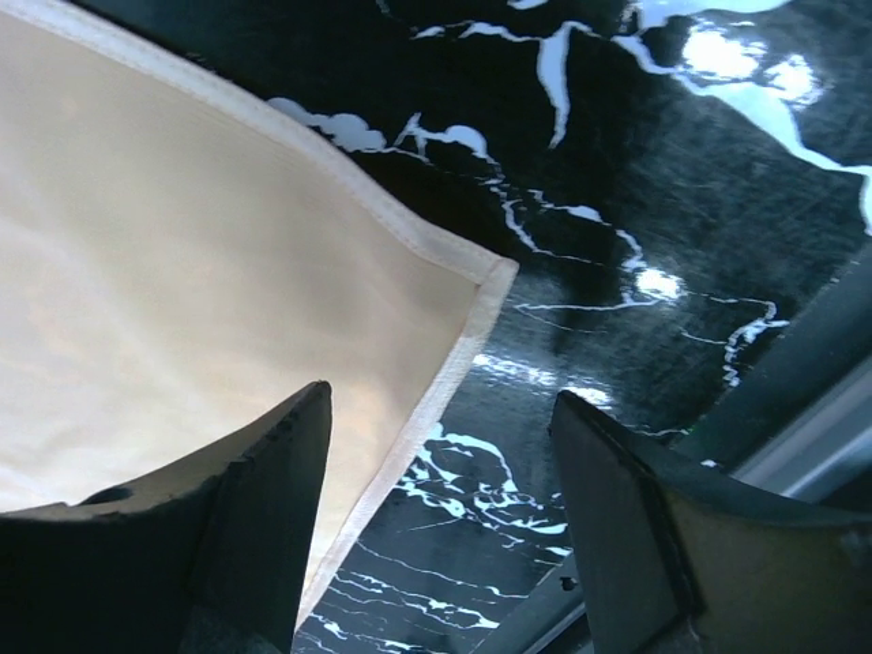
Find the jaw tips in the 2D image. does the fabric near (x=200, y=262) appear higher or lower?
In the 2D image, the fabric near (x=200, y=262) appears higher than the jaw tips.
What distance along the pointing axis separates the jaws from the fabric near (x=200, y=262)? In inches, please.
1.3 in from the fingertips.
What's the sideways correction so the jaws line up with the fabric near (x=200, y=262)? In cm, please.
6.7 cm left, roughly.
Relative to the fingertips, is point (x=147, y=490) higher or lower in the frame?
In the frame, point (x=147, y=490) appears lower than the fingertips.
